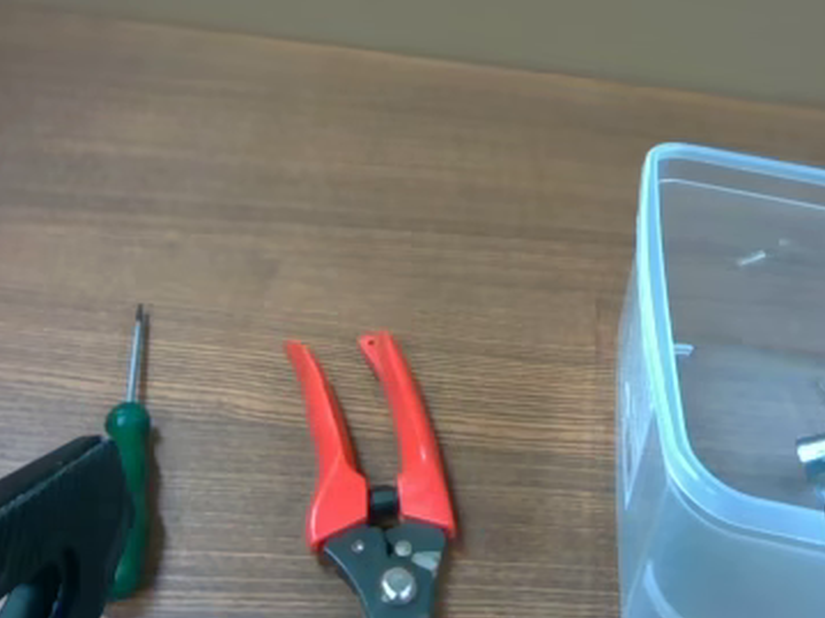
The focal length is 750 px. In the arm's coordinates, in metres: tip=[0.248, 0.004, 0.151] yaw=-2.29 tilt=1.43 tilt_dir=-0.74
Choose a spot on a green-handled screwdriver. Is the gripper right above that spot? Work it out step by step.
Green-handled screwdriver: at (129, 423)
Where the gripper would land: below the picture
Gap right in the picture: about -0.111 m
Gap up in the picture: about 0.122 m
Picture right, in the arm's axes = (cos(yaw), sin(yaw)) = (cos(-2.29), sin(-2.29)) = (-0.659, -0.752)
Picture up, in the arm's axes = (-sin(yaw), cos(yaw)) = (0.752, -0.659)
Move = gap right * picture right + gap up * picture up = -0.111 * (-0.659, -0.752) + 0.122 * (0.752, -0.659) = (0.165, 0.003) m
New position = tip + move = (0.248, 0.004) + (0.165, 0.003) = (0.413, 0.007) m
Length of the move = sqrt(0.165^2 + 0.003^2) = 0.165 m
Lined up (within 0.02 m)? 0.165 >= 0.02, so no
